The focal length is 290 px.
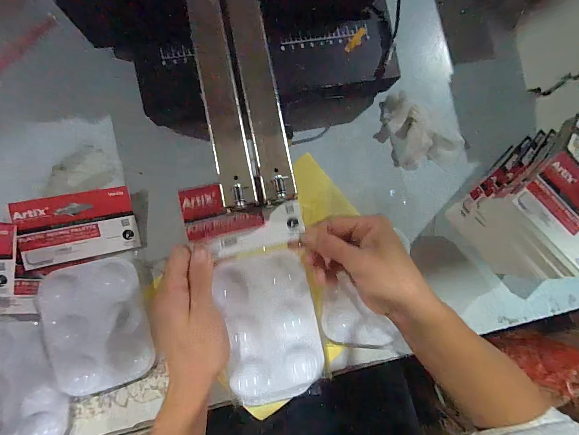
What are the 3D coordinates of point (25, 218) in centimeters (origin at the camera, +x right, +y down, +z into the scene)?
(-24.5, 0.1, 27.1)

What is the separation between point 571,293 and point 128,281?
1.754 ft

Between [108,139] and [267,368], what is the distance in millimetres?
283

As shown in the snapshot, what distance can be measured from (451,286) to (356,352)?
0.446 ft

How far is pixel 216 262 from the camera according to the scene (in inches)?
9.78

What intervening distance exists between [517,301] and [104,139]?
520 mm

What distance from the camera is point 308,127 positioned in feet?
1.08

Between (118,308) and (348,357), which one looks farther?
(348,357)

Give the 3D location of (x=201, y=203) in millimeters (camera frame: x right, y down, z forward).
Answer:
(-76, -12, 251)

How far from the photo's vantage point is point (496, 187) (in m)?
0.32

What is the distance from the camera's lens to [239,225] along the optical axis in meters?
0.25

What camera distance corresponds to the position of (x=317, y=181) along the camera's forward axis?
1.090 feet

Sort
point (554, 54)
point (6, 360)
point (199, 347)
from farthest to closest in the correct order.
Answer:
point (554, 54), point (6, 360), point (199, 347)

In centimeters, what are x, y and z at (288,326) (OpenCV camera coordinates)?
(-0.1, 9.6, 25.6)

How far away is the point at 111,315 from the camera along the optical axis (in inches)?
11.63

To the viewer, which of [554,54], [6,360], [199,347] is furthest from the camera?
[554,54]

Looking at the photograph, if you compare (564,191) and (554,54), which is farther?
(554,54)

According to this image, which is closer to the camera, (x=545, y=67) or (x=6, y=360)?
(x=6, y=360)

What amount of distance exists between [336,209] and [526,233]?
0.19 metres

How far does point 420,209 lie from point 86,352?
386 millimetres

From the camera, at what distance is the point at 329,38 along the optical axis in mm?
295

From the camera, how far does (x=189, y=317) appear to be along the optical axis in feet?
0.70

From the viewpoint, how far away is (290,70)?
0.30 metres
